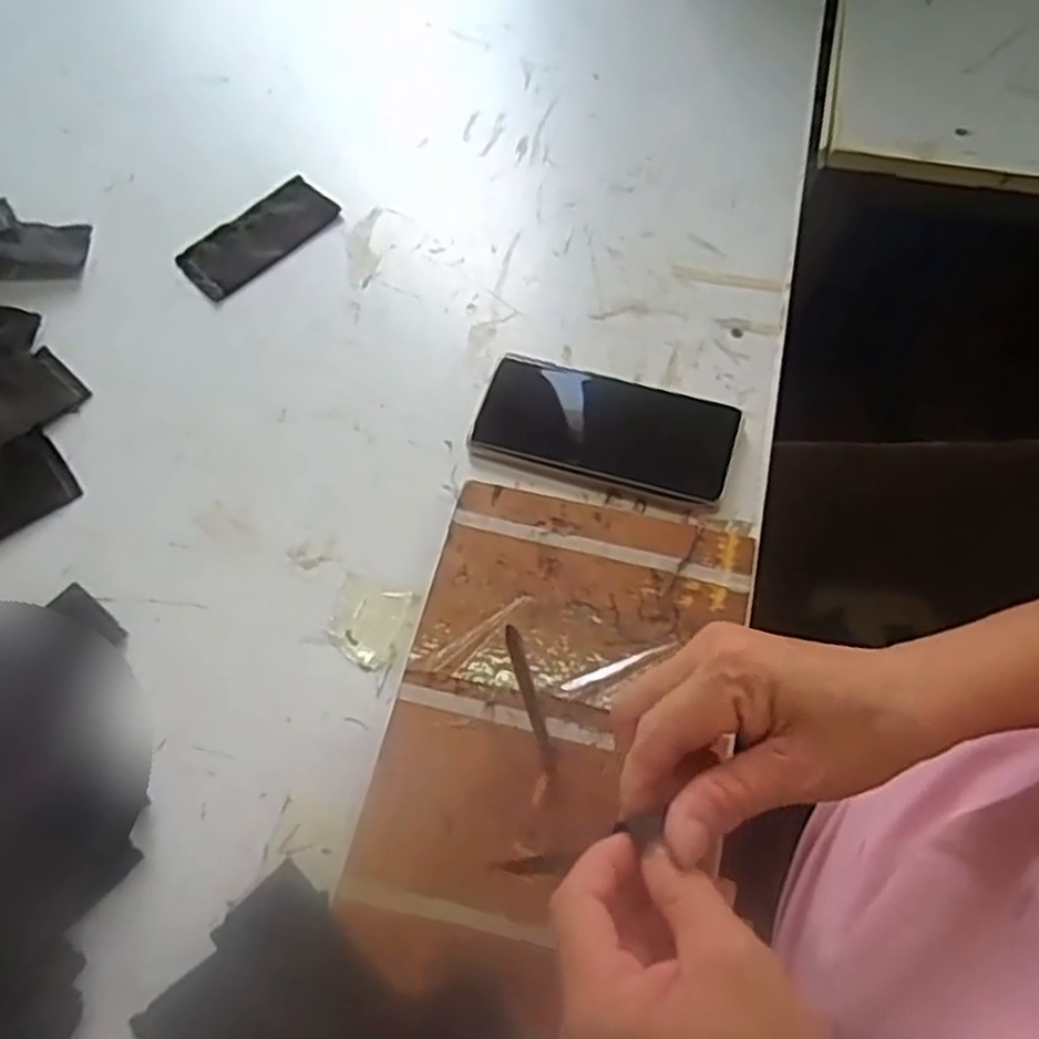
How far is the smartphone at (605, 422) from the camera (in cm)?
53.6
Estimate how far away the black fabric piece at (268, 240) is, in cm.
62.6
